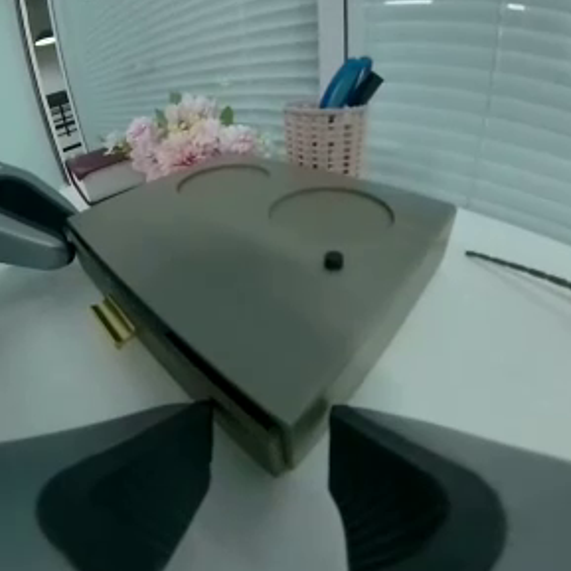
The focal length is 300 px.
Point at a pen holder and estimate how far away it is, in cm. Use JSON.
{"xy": [323, 139], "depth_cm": 26.4}
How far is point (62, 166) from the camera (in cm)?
164.8
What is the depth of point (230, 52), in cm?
41.4
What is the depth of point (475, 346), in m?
0.15
